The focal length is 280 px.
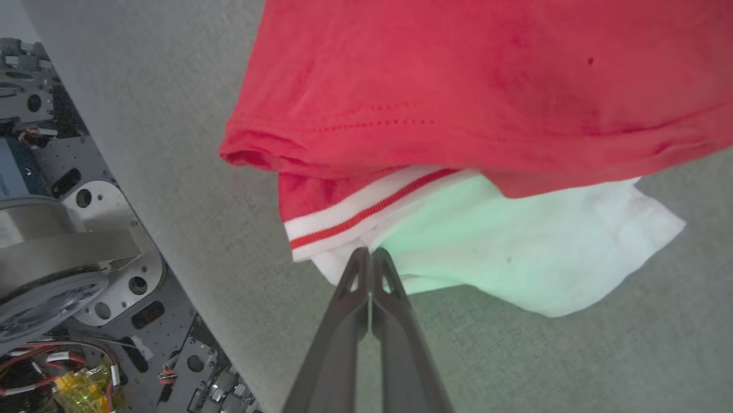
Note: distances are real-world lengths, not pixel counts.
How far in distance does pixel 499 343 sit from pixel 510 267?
0.05 metres

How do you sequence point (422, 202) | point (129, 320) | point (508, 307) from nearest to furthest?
1. point (422, 202)
2. point (508, 307)
3. point (129, 320)

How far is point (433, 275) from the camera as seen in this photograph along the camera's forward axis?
12.9cm

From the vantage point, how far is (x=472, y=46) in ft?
0.40

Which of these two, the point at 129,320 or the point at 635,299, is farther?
the point at 129,320

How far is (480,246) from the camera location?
0.423 ft

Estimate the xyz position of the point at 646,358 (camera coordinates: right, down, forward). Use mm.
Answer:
(153, 82, 147)

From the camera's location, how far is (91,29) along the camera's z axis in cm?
16.5

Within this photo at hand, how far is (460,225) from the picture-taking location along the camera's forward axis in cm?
12.6

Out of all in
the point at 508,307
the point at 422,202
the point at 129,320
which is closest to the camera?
the point at 422,202

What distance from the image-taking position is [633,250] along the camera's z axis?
130mm

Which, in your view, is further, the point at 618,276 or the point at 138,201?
the point at 138,201

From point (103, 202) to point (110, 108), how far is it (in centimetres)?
25.3

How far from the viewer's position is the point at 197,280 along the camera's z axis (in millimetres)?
178

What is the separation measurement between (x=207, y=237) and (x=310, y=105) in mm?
108

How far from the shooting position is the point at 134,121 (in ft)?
0.56

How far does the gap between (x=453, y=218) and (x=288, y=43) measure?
10.7 centimetres

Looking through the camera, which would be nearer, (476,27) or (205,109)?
(476,27)

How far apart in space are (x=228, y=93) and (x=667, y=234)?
0.23 metres

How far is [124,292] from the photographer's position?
352mm

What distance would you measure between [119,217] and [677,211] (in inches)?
20.15

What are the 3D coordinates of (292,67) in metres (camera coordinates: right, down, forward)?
(-0.032, -0.061, 0.124)

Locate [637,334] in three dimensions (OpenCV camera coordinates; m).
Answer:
(0.145, 0.068, 0.146)
